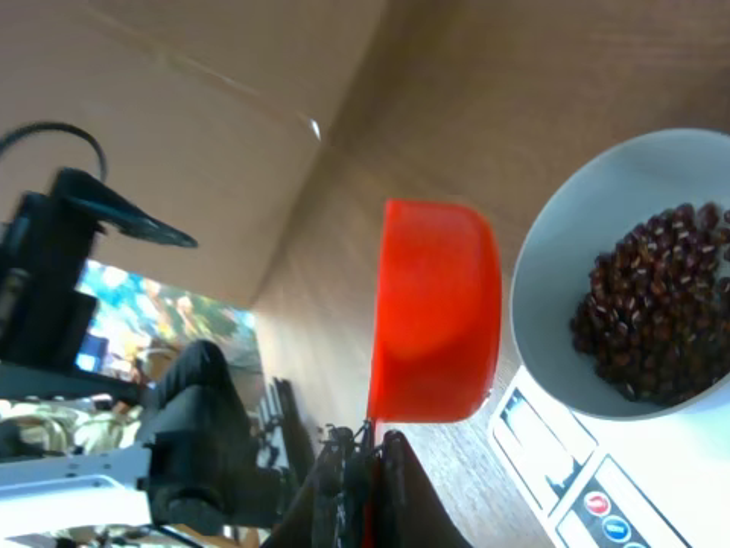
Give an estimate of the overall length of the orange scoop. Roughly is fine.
5 cm
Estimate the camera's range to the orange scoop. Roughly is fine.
10 cm
